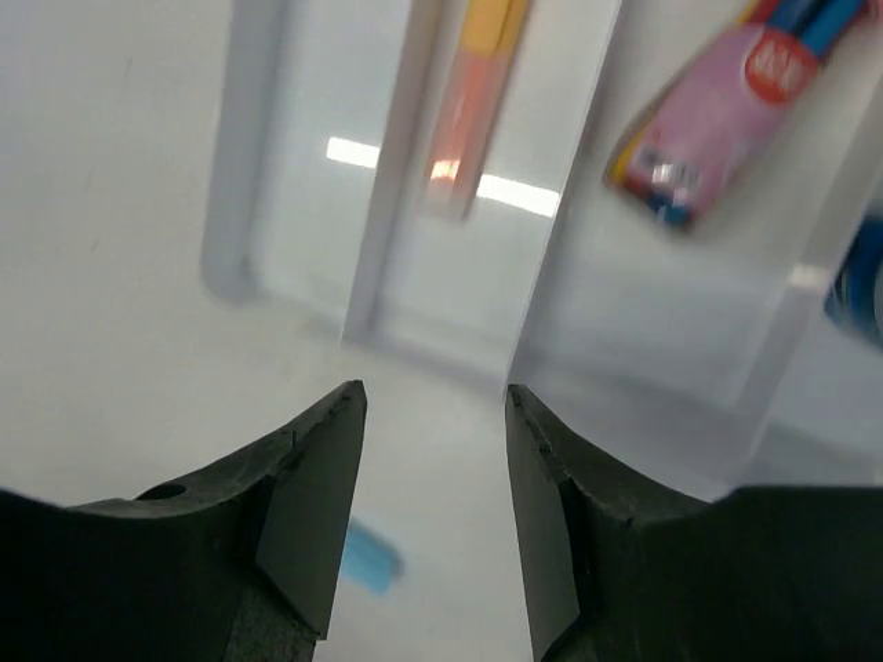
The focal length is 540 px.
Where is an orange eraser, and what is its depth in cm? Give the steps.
Pixel: (476, 98)
Edges: (445, 95), (498, 110)
Span in the image = √((498 − 445)² + (110 − 95)²) = 55 px
Real span ≈ 2.5 cm
Distance from the camera = focal length × real span ÷ span in the image = 540 × 2.5 ÷ 55 = 24.5 cm
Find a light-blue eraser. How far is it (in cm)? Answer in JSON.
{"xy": [369, 559], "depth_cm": 30.7}
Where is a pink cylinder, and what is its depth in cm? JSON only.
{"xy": [705, 126], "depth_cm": 18.2}
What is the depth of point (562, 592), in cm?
7.3
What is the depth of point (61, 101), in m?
0.304
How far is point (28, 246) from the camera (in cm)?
33.3
